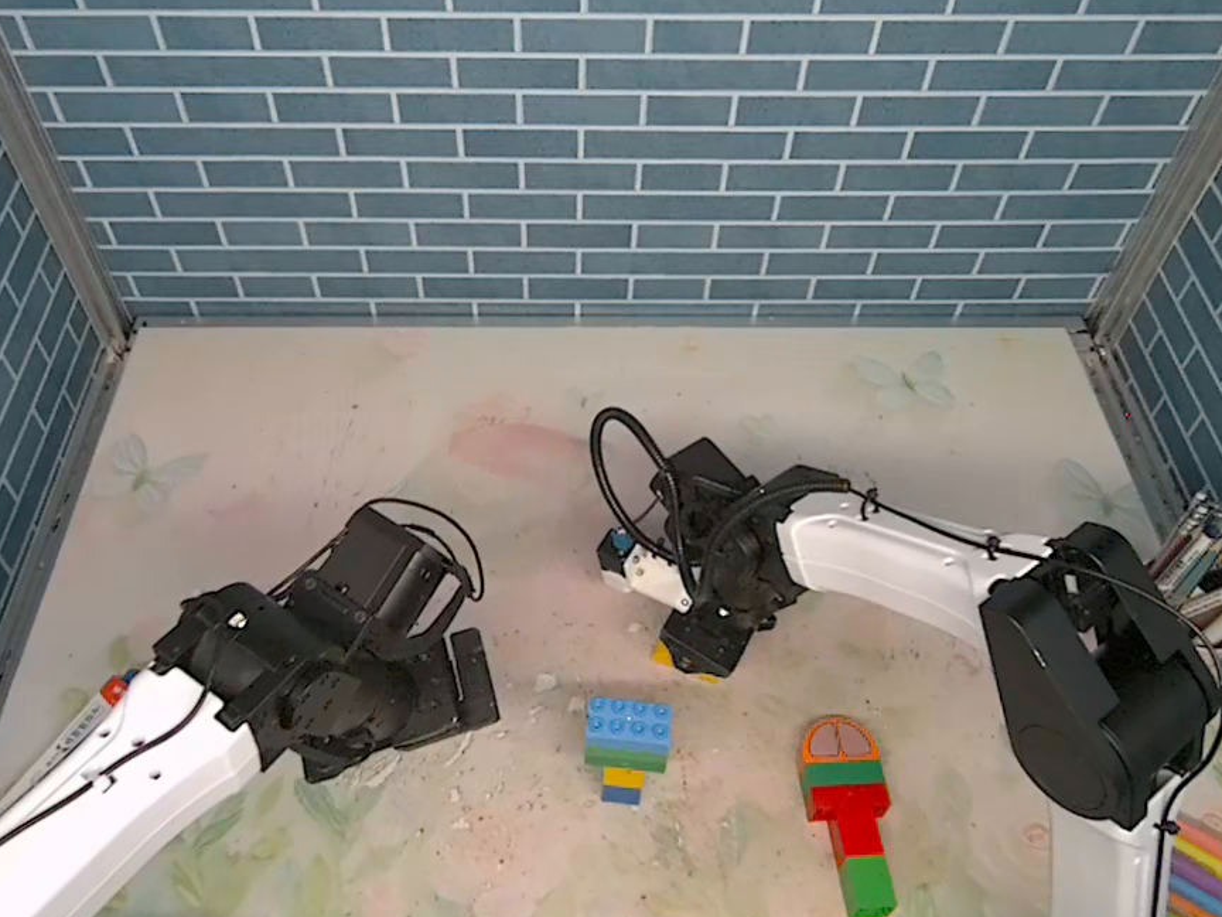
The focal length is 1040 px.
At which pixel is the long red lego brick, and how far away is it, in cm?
(830, 801), 86.0 cm
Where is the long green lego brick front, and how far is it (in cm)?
(816, 777), 89.4 cm
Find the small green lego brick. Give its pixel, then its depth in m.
(869, 883), 0.821 m
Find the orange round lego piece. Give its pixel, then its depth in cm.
(829, 739), 88.6 cm
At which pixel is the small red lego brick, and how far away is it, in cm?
(863, 831), 84.5 cm
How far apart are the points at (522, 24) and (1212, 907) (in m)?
0.948
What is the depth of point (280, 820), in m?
0.873
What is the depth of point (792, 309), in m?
1.262
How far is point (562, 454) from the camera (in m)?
1.122
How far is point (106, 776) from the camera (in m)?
0.465
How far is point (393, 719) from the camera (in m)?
0.652
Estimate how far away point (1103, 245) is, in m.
1.192
